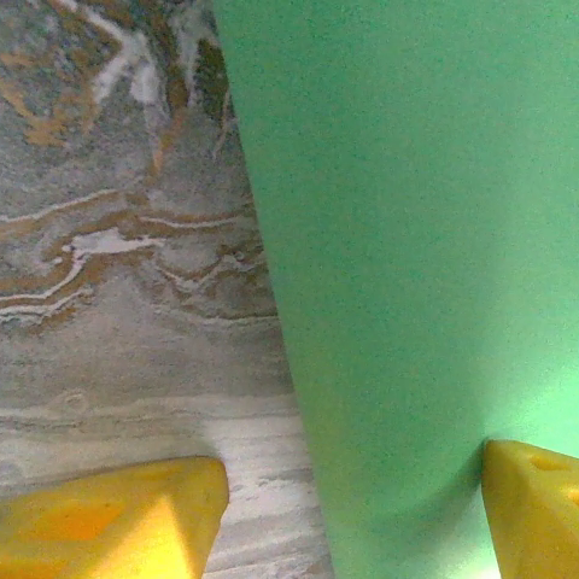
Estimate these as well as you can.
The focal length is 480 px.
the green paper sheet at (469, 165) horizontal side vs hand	right
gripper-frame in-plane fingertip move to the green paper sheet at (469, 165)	2.0 cm right, then 5.7 cm up
